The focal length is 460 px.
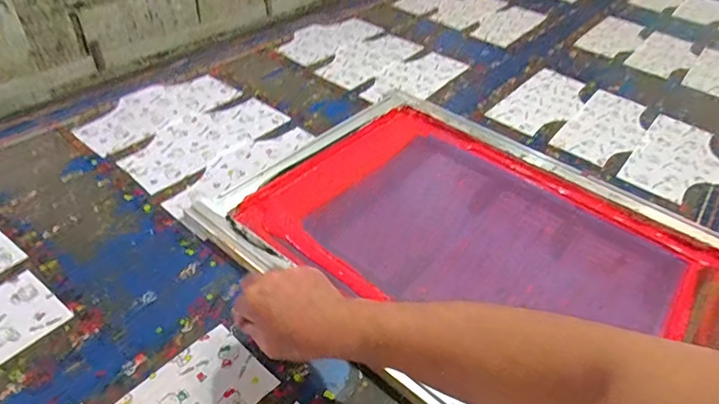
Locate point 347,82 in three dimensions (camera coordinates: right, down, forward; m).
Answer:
(-0.029, -0.293, 1.125)

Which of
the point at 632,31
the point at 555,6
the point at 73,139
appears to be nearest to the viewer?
the point at 73,139

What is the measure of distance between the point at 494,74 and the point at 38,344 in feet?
3.65

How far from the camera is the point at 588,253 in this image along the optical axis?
0.71 m

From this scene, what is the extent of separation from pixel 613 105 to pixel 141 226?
1078 millimetres

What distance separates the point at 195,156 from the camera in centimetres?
84.4

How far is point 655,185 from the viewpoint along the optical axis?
0.88 m

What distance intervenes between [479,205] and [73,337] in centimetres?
60.9

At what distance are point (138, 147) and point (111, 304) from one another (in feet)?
1.17

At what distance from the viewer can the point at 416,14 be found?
1.54 meters

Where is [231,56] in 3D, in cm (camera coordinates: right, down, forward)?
(-33.2, -37.7, 119.3)

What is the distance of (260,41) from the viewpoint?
1.26 meters

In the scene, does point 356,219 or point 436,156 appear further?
point 436,156

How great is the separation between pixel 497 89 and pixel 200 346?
0.92 meters

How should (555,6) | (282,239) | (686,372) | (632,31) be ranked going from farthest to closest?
(555,6) > (632,31) > (282,239) > (686,372)

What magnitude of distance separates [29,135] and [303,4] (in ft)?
4.43

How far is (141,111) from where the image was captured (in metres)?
0.95

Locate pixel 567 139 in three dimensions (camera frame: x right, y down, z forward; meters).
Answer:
(0.439, -0.132, 0.974)

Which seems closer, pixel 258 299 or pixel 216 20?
pixel 258 299

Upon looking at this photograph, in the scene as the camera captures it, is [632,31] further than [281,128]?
Yes

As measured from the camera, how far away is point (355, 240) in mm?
705

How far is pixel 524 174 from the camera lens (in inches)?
34.14

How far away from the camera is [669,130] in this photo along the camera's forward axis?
104.3 centimetres
